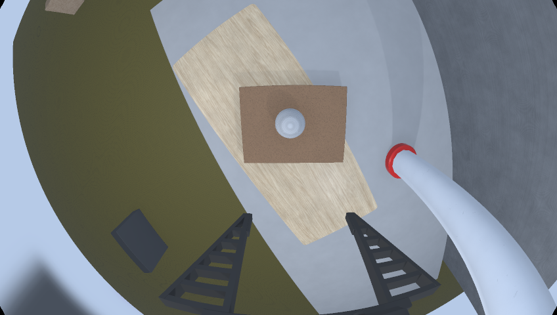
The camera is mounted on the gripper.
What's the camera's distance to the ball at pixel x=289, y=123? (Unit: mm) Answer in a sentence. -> The camera's distance to the ball at pixel x=289, y=123 comes out to 333 mm.
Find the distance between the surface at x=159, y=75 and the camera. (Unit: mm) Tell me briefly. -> The scene depth at the surface at x=159, y=75 is 1089 mm.
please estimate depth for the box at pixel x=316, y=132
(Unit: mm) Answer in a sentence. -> Looking through the camera, the box at pixel x=316, y=132 is about 392 mm away.
